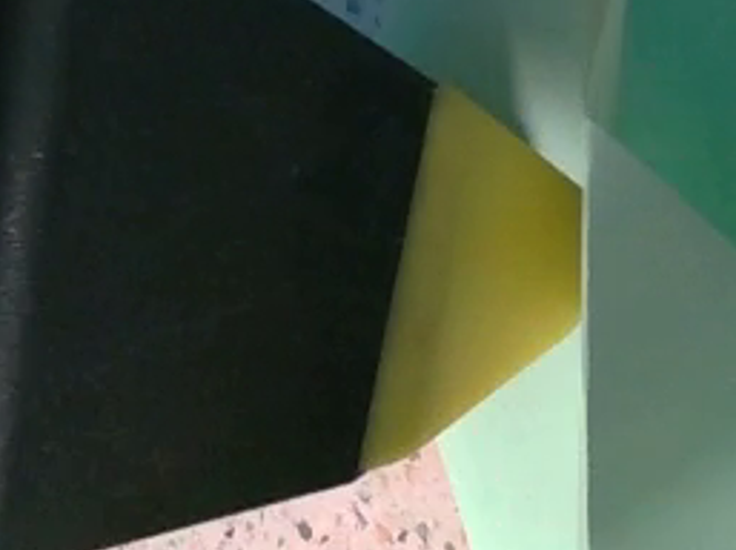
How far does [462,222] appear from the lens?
0.10 m

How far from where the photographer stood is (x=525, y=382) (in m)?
0.16

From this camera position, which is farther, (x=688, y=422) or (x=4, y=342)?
(x=688, y=422)

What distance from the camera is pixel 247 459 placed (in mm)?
101

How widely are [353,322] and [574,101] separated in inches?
2.55

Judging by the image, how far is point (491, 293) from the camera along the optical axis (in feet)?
0.36

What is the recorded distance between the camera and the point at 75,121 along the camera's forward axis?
89mm

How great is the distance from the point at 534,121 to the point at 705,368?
1.76 inches

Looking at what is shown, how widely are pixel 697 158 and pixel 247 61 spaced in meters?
0.07

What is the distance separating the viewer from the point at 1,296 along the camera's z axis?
9.2 centimetres

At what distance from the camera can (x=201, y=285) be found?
0.10 m

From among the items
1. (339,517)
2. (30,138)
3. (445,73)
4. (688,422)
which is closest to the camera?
(30,138)

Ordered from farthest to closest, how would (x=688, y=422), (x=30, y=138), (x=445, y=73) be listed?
(x=445, y=73) → (x=688, y=422) → (x=30, y=138)

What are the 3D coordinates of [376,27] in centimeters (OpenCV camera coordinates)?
(0.2, -4.0, 18.1)

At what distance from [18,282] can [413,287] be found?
3.3cm

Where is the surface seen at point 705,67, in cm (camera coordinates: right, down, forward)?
(4.2, -2.6, 13.6)

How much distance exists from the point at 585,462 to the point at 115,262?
2.89 inches

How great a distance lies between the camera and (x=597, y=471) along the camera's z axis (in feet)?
0.46

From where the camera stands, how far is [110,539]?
9.9 cm

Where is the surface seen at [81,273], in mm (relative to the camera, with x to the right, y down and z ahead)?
(-22, 0, 92)

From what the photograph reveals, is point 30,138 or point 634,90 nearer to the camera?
point 30,138

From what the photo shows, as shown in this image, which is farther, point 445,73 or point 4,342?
point 445,73
